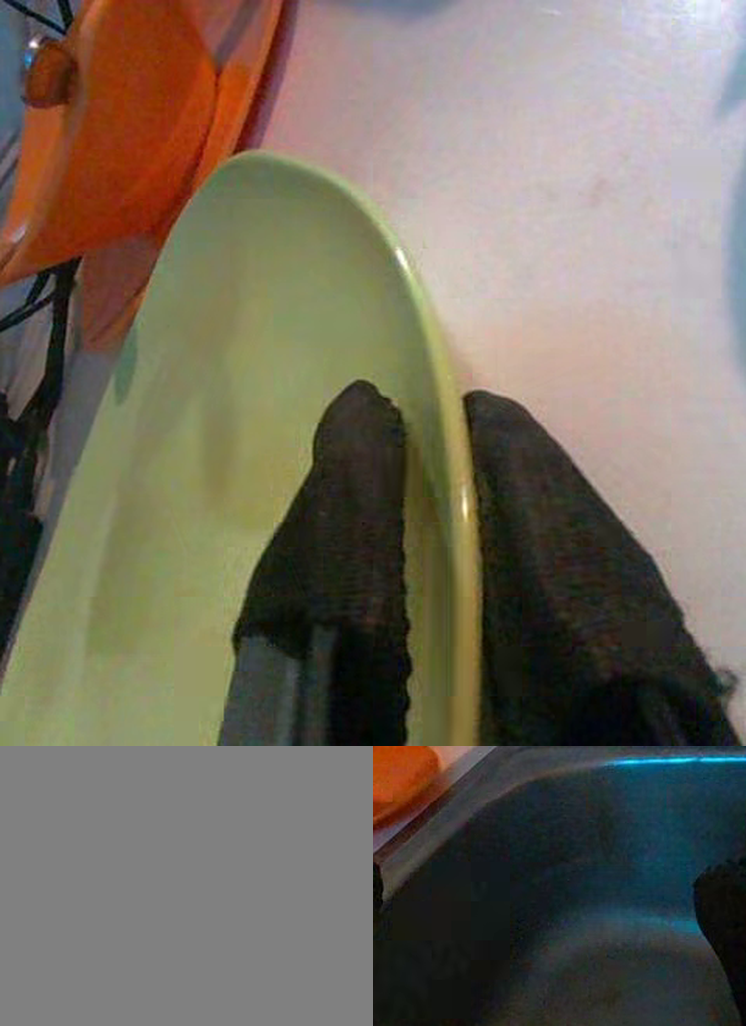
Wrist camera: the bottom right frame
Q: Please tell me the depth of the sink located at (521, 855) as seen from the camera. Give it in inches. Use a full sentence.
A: The distance from the camera to the sink located at (521, 855) is 15.6 in.
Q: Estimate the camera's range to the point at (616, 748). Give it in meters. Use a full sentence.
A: The point at (616, 748) is at a depth of 0.402 m.
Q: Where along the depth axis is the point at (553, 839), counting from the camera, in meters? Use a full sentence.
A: Seen from the camera, the point at (553, 839) lies at a depth of 0.409 m.
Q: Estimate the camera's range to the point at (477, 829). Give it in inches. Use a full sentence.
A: Along the camera's viewing axis, the point at (477, 829) is 14.0 in out.
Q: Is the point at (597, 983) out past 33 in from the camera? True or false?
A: false
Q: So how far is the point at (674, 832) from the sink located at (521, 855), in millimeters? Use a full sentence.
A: The point at (674, 832) and the sink located at (521, 855) are 126 mm apart.
